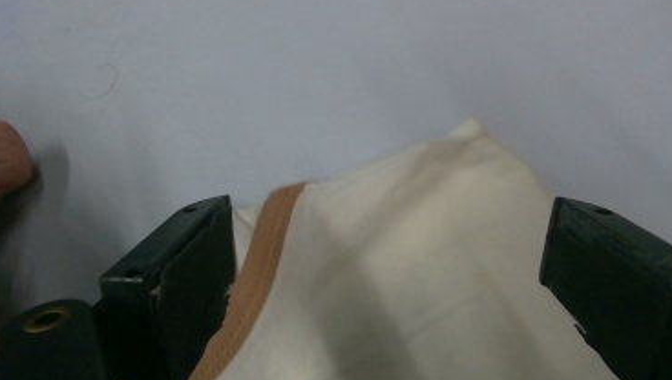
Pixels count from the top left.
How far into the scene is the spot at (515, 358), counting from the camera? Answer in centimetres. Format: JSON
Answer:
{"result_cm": 11.6}
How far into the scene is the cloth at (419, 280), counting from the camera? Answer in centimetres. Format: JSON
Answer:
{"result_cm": 13.0}
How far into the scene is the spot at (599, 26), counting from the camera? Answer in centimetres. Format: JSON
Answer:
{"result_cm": 16.4}
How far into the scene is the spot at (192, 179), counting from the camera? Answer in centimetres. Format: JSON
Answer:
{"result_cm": 16.2}
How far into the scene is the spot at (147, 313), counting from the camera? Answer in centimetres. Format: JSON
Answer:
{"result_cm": 6.4}
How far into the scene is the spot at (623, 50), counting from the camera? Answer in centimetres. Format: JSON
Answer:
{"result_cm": 15.7}
